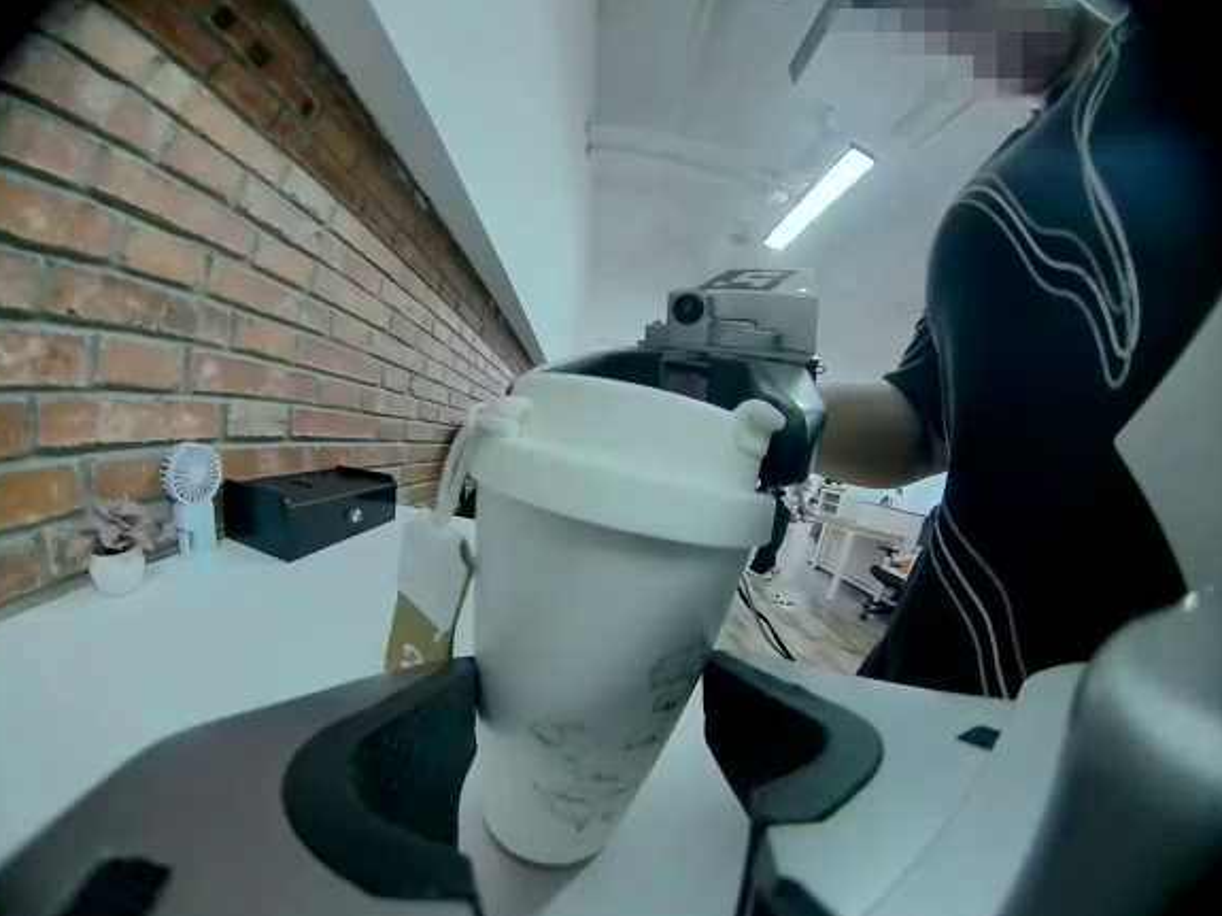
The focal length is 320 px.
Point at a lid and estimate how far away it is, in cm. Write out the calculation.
Location: (615, 455)
Edge pixels: (611, 525), (630, 386)
Size in pixels = sqrt((630 - 611)^2 + (525 - 386)^2) = 140 px
Real size: about 2.5 cm
Depth = focal length * real size / size in pixels = 320 * 2.5 / 140 = 5.7 cm
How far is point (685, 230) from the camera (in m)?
2.29
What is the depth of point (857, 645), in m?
1.80
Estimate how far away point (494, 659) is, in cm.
7.0
